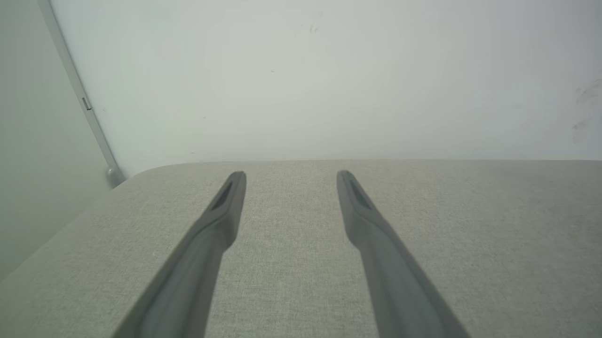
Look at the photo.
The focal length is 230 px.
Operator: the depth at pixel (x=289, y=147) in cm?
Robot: 68 centimeters
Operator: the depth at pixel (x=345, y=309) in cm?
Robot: 20 centimeters
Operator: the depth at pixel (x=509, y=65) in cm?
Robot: 54 centimeters
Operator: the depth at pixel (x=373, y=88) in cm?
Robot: 59 centimeters
